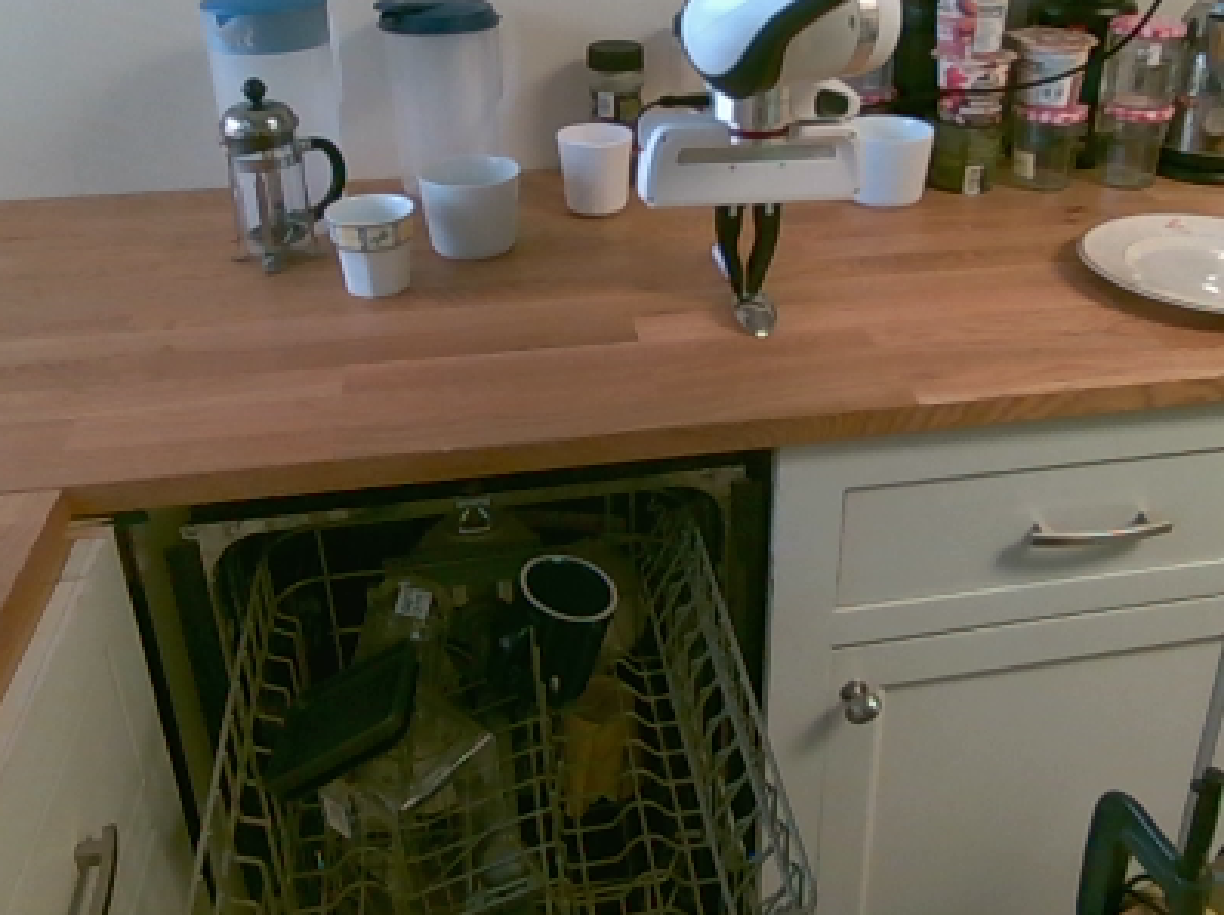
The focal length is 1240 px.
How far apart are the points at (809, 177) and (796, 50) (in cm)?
21.0
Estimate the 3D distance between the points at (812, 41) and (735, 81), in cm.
6.4
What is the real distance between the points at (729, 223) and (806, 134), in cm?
10.5
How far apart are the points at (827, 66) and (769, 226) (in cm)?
21.0
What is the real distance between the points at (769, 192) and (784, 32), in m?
0.247
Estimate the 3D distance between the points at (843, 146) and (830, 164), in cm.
1.9
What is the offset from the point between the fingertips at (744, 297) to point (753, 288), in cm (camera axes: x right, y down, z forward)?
0.8, -0.8, -1.3
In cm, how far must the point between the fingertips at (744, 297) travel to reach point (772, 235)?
6.8
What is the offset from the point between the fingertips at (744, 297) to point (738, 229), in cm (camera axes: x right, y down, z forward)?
-0.8, -6.0, -4.1
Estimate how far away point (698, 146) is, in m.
1.054
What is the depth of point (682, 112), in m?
1.052
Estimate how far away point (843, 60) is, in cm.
92.7
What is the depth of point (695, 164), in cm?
105.8
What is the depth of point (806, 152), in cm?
107.4
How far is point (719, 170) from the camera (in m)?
1.064
